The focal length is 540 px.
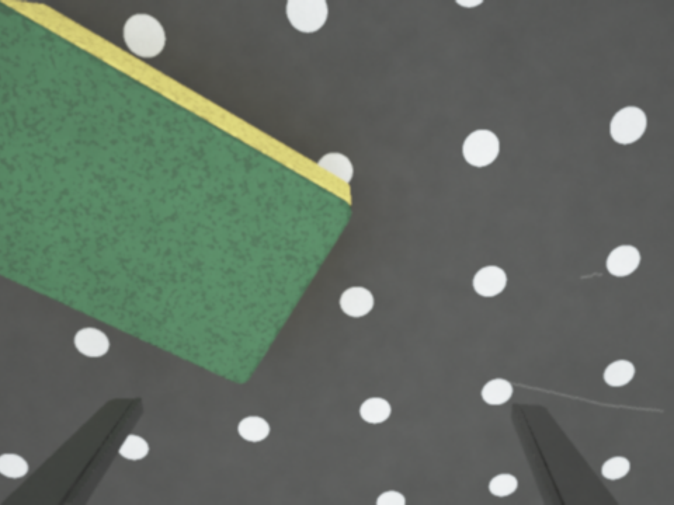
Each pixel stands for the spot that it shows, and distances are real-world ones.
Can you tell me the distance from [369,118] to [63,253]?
0.097 meters

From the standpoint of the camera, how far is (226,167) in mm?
143

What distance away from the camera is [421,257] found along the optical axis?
0.185 metres

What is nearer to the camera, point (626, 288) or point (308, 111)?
point (308, 111)

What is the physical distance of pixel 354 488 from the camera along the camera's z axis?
0.223m

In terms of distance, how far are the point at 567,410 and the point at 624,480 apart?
0.157 ft

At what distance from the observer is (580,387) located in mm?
205

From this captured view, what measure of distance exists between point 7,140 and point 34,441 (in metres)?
0.128

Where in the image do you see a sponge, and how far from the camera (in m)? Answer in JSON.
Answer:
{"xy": [120, 190], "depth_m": 0.146}

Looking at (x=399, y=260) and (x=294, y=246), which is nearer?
(x=294, y=246)

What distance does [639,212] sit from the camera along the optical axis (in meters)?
0.179

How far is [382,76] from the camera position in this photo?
0.163 meters

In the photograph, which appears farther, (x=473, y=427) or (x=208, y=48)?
(x=473, y=427)

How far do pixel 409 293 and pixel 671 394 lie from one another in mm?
116

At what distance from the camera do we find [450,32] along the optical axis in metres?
0.158

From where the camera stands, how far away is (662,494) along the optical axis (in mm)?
226

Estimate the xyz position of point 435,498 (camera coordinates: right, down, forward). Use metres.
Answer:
(0.042, 0.104, 0.225)

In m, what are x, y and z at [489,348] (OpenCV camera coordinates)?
(0.057, 0.036, 0.198)
